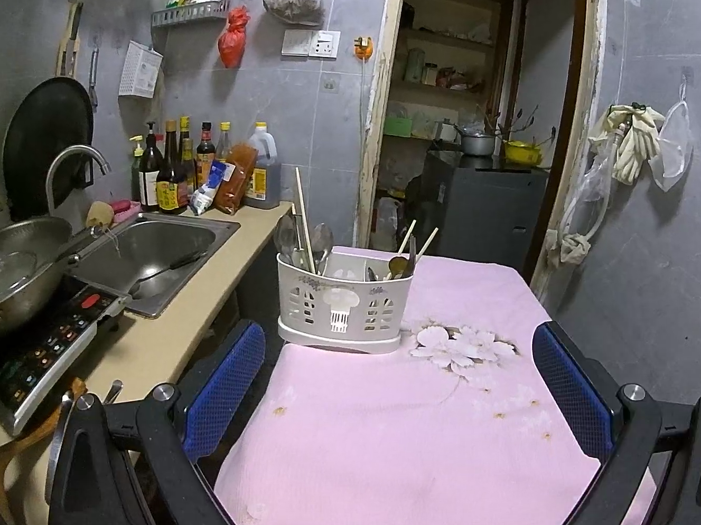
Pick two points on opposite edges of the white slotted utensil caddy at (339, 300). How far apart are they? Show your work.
Actual span ≈ 17.7 cm
Edge pixels: (279, 293), (404, 308)
Span in the image = √((404 - 279)² + (308 - 293)²) = 126 px
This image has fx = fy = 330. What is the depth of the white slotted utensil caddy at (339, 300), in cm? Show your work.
Depth = focal length × actual span / span in the image = 330 × 17.7 / 126 = 46.4 cm
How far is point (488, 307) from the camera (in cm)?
61.9
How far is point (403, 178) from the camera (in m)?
2.29
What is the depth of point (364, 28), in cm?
83.4
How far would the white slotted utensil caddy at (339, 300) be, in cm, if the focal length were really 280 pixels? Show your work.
Depth = focal length × actual span / span in the image = 280 × 17.7 / 126 = 39.3 cm
